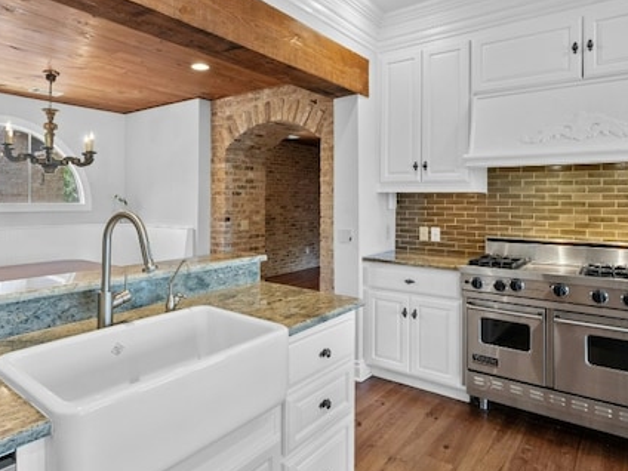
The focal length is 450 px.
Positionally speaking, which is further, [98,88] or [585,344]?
[98,88]

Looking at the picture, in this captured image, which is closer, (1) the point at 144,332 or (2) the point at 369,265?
(1) the point at 144,332

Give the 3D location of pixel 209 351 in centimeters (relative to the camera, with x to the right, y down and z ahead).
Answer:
(-43, 46, 185)

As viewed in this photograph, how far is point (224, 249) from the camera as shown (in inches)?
184

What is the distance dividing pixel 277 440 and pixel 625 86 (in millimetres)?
2641

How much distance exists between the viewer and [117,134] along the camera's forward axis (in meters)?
5.41

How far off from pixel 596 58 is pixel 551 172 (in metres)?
0.78

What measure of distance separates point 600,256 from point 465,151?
1.02 meters

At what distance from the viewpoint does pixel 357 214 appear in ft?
11.1

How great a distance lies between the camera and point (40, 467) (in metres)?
0.95

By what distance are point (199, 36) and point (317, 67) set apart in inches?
37.7

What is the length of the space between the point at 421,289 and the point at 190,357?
73.4 inches

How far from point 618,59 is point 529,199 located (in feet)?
3.31

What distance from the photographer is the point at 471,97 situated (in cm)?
312

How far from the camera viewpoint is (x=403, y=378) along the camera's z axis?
345cm

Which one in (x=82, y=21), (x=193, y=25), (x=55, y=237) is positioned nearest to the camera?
(x=193, y=25)

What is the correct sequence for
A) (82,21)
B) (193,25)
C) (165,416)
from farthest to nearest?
(82,21)
(193,25)
(165,416)

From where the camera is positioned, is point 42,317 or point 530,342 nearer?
point 42,317

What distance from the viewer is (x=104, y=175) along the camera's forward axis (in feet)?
17.6

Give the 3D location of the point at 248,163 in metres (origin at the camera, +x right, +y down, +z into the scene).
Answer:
(-0.73, -0.79, 4.82)

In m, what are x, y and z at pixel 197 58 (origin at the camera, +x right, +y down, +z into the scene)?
(-0.88, -1.34, 3.25)

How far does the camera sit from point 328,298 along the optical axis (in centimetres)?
213

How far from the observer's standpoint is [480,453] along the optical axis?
2613 millimetres
